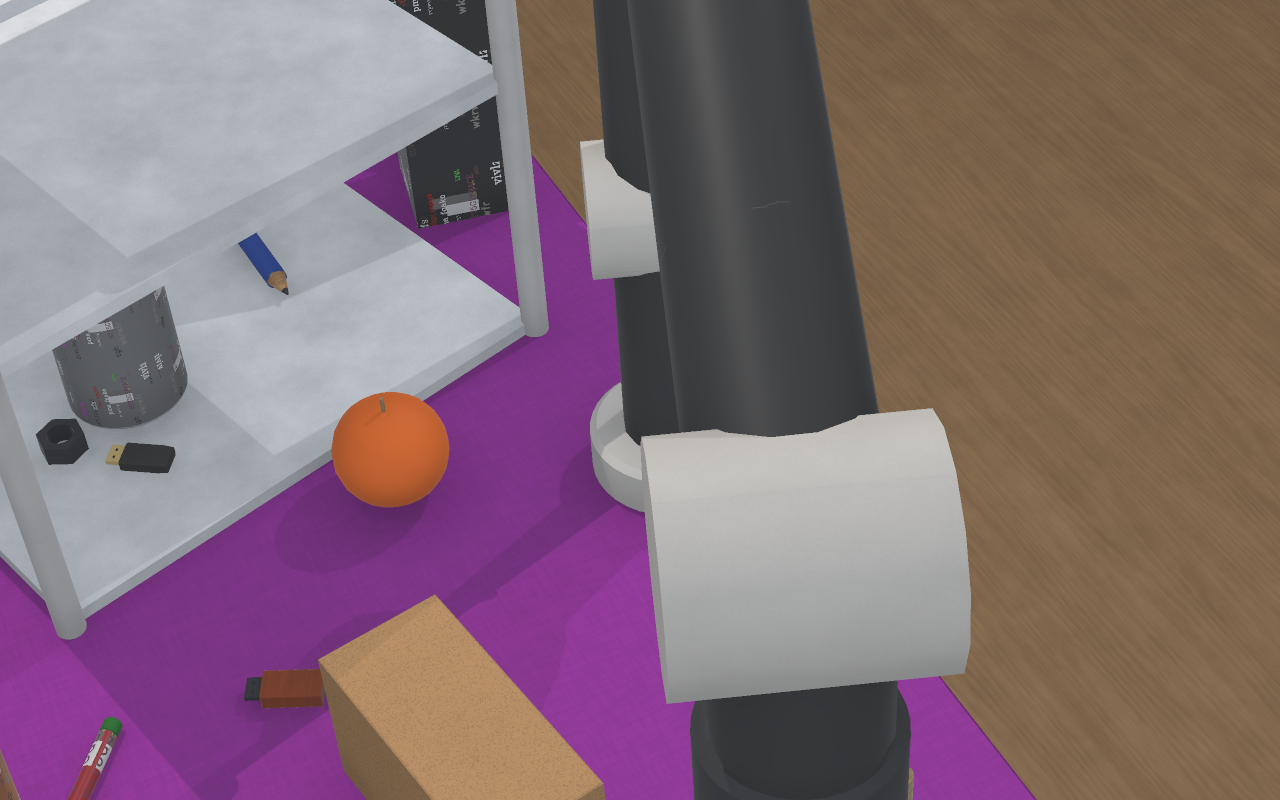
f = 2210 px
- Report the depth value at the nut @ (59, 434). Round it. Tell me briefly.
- The depth is 1.3m.
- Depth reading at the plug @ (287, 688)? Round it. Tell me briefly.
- I'd say 1.2m.
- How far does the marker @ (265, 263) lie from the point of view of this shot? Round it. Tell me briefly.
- The marker @ (265, 263) sits about 1.4m away.
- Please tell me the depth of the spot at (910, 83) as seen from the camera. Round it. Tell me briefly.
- 2.9m or so.
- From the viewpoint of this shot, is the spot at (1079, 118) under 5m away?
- yes
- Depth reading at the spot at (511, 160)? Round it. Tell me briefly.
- Maybe 1.3m.
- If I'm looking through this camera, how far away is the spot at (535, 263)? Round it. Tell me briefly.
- It's roughly 1.4m from the lens.
